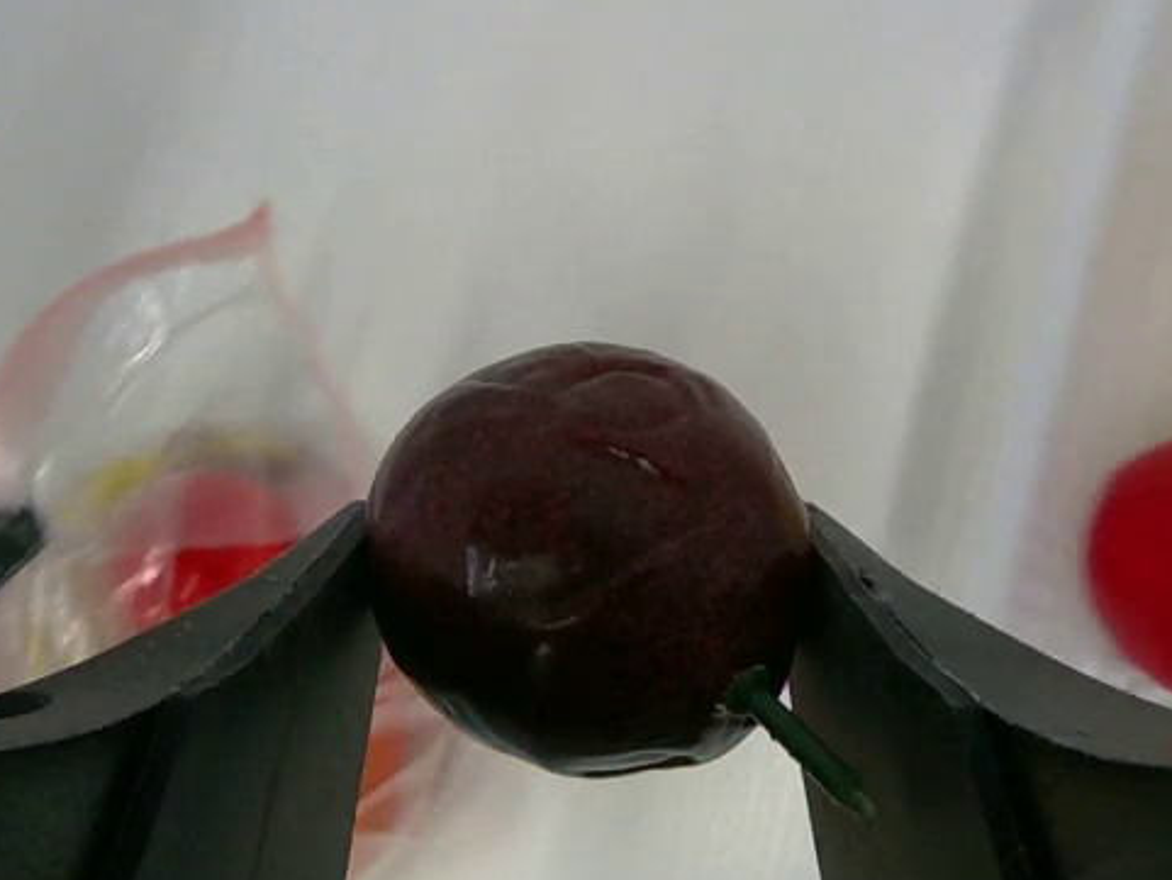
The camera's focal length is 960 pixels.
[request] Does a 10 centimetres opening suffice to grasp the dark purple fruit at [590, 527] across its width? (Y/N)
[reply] Y
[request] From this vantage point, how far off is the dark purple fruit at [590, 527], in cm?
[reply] Approx. 10.4 centimetres
